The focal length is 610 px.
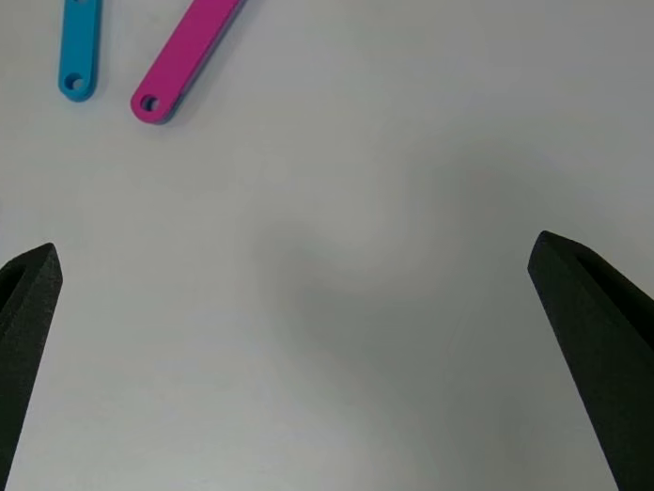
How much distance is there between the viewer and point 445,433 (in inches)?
10.73

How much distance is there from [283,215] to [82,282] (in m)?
0.10

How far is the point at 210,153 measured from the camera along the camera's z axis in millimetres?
305

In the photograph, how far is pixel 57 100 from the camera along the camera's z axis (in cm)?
31.3

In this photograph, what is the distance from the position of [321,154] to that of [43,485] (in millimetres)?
207

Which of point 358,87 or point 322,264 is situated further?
point 358,87

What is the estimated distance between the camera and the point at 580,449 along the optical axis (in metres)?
0.27

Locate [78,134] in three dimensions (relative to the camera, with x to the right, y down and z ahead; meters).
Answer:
(-0.130, -0.058, 0.308)

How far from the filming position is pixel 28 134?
12.16 inches

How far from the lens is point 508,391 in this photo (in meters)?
0.28

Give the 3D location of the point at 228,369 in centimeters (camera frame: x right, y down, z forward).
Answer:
(-4.6, 5.8, 28.0)

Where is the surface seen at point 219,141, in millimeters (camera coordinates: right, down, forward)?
(-55, -52, 306)

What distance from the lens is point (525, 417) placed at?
27.4 centimetres

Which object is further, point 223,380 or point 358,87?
point 358,87

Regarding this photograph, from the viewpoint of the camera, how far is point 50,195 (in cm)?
30.1

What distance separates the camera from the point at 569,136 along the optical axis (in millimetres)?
305

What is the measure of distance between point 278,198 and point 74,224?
10.4cm

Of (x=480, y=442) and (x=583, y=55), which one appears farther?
(x=583, y=55)

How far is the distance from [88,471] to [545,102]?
10.92 inches

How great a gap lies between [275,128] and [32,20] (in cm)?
15.1

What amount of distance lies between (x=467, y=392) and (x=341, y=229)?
0.09m
